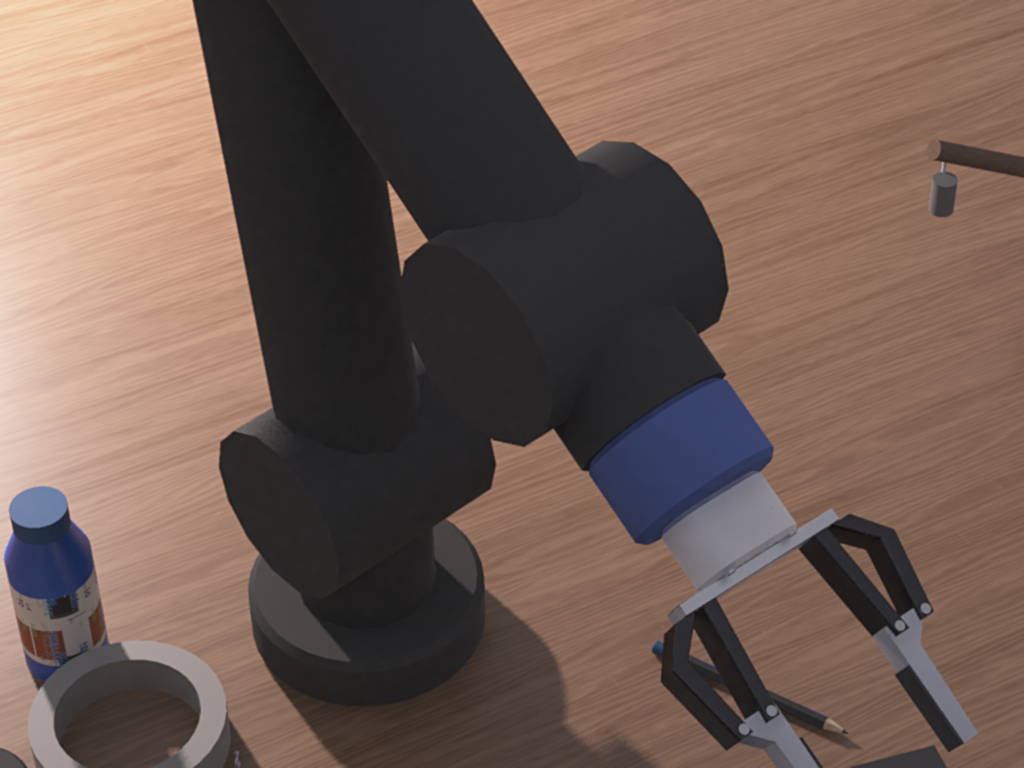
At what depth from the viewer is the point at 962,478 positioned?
1429 mm

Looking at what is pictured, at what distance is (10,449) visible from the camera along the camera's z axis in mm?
1457

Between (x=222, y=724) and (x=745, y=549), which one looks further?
(x=222, y=724)

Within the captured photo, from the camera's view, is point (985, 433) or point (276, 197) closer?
point (276, 197)

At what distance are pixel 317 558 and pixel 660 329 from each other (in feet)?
0.906

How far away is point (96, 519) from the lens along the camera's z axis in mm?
1413

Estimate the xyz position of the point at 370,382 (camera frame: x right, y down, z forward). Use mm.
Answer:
(-69, -1, 1200)

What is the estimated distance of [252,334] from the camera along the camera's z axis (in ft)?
5.020

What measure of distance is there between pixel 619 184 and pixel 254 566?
1.275 ft

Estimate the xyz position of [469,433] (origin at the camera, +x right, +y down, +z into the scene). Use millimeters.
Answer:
(-22, 25, 1253)

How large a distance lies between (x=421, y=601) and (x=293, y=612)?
68 millimetres

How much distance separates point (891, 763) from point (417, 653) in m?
0.252

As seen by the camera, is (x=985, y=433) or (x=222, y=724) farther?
(x=985, y=433)

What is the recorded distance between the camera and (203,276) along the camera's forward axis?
5.158 ft

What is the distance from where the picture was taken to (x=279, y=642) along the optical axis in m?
1.298

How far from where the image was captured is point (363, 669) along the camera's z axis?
1.285 meters

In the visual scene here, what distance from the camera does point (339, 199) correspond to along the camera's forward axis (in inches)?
44.73
